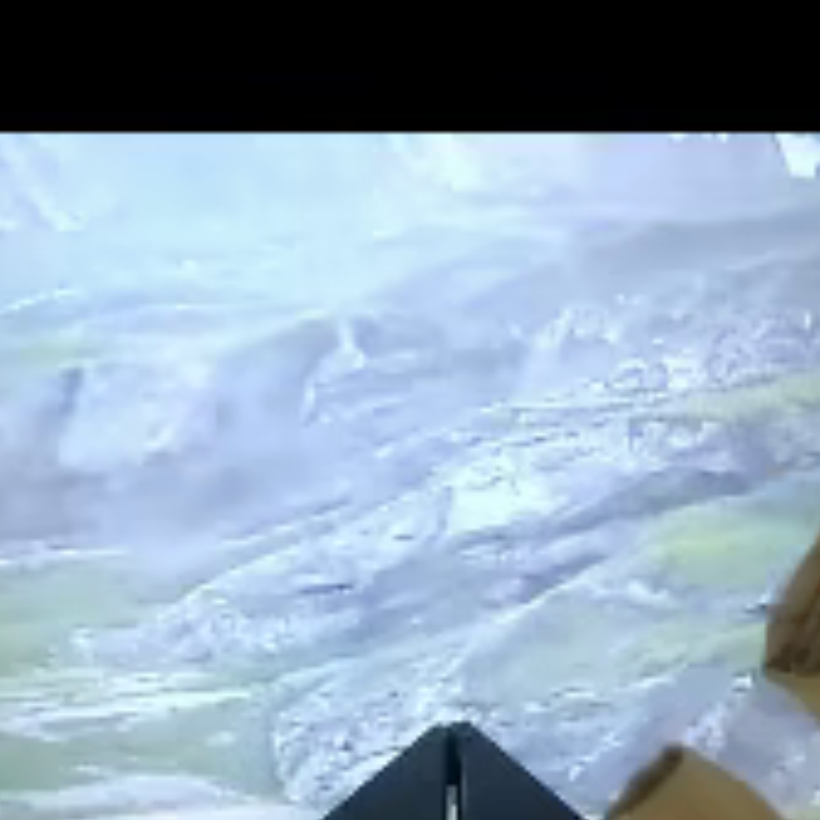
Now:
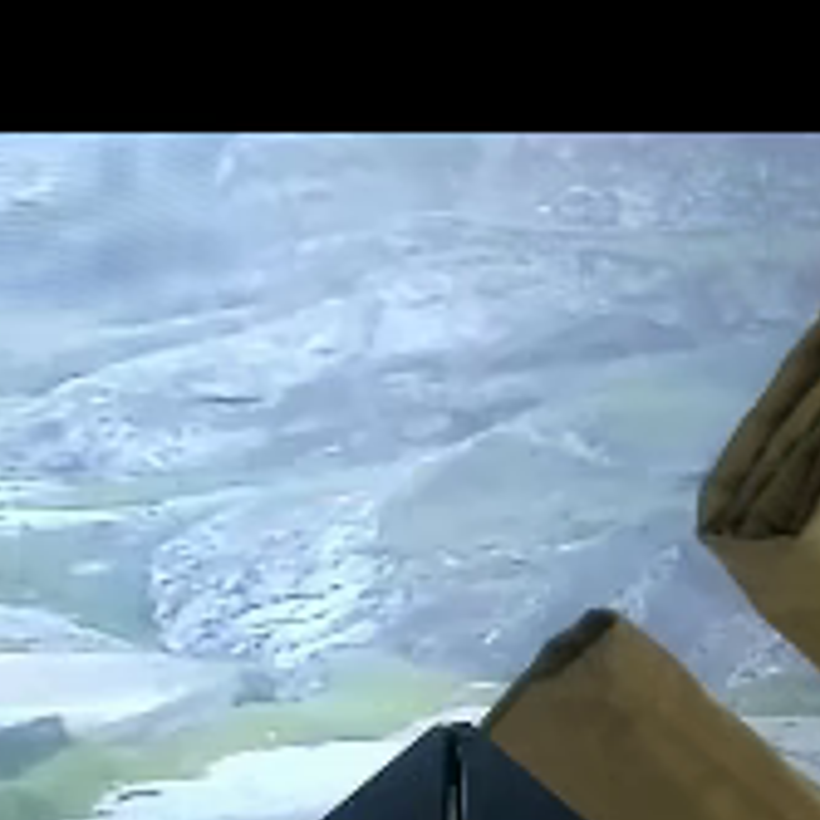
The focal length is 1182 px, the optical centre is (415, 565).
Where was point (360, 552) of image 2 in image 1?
[449, 706]
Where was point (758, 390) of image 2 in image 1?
[817, 523]
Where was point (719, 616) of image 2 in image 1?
[798, 738]
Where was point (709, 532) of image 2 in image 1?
[775, 668]
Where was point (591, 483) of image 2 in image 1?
[659, 626]
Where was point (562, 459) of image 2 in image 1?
[629, 606]
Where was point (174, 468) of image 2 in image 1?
[284, 650]
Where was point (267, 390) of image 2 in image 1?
[358, 576]
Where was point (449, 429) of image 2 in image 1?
[521, 591]
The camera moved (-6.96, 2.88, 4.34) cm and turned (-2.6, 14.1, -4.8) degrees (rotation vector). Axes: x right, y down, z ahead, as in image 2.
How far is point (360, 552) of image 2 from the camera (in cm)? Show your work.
In image 1: (449, 706)
Lens distortion: small
Corrected for the turn = (449, 706) rotated by (2.6, -14.1, 4.8) degrees = (145, 644)
Shift in x = 145 - 360 = -215 px
Pixels from centre = 145 - 415 = -270 px
Depth = (focal length * move right - pixels from centre * move ahead) / shift = (1182 * (-6.96) - (-270) * 4.34) / (-215) = (-8226.72 - (-1171.8)) / (-215) = -7054.92 / (-215) = 32.8 cm
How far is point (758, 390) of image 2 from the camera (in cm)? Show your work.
In image 1: (817, 523)
Lens distortion: small
Corrected for the turn = (817, 523) rotated by (2.6, -14.1, 4.8) degrees = (517, 493)
Shift in x = 517 - 758 = -241 px
Pixels from centre = 517 - 415 = 102 px
Depth = (focal length * move right - pixels from centre * move ahead) / shift = (1182 * (-6.96) - 102 * 4.34) / (-241) = (-8226.72 - 442.68) / (-241) = -8669.4 / (-241) = 36.0 cm
